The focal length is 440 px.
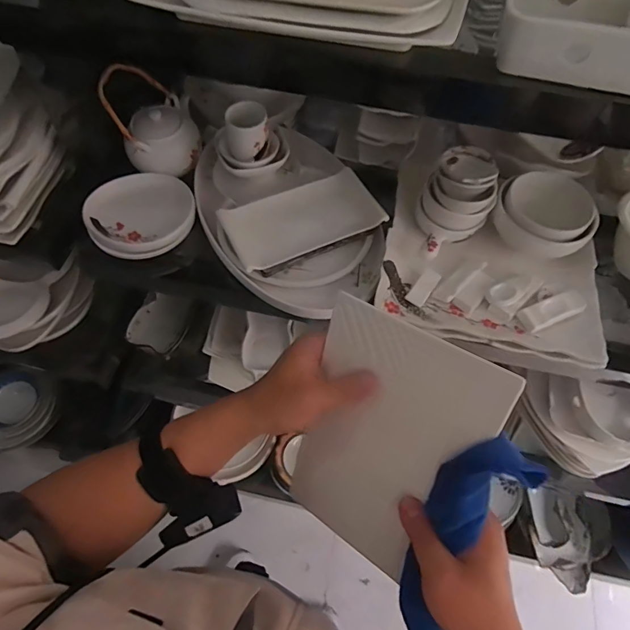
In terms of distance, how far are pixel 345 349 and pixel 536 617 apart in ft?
4.489

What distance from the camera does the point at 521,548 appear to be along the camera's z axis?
125.2cm

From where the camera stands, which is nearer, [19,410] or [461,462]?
[461,462]

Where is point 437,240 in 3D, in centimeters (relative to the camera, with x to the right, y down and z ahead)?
(19.6, -11.9, 69.8)

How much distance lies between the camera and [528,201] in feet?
2.228

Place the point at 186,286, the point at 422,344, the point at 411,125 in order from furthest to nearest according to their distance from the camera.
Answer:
the point at 186,286 → the point at 411,125 → the point at 422,344

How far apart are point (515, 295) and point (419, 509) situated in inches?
15.86

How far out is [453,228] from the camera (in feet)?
2.277

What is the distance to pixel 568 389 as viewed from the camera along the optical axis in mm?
813

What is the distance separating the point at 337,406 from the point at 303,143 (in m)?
0.590

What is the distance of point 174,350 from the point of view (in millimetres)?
982

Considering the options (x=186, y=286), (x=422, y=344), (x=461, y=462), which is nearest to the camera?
(x=461, y=462)

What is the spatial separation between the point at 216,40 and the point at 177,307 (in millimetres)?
874

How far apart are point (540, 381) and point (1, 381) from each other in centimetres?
156.8

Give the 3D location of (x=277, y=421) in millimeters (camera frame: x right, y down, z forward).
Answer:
(-30, 87, 356)

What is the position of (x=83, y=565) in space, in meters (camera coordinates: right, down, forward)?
(-0.173, 0.188, 0.329)

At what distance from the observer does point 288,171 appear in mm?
812

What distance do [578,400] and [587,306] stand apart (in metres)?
0.236

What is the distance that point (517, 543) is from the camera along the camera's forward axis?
125.2 cm

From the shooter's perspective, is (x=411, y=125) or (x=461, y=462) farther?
(x=411, y=125)

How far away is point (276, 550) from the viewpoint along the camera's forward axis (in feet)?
4.565

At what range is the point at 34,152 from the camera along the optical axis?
0.744 metres

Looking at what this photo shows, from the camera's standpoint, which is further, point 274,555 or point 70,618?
point 274,555
